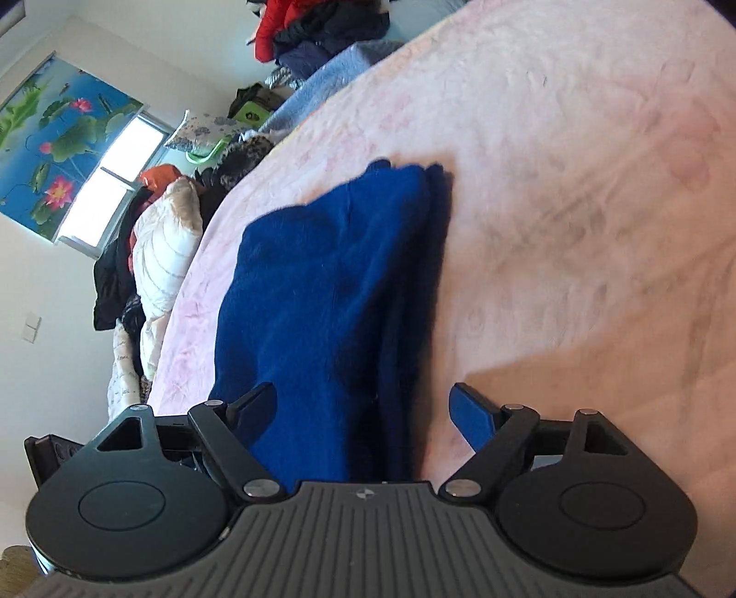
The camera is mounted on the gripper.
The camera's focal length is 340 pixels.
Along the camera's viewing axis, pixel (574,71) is 6.0in out.
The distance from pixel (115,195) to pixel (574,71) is 96.6in.
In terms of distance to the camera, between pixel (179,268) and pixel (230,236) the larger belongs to pixel (179,268).
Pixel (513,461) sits 2.6in from the camera.
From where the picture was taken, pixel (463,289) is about 6.6in away.
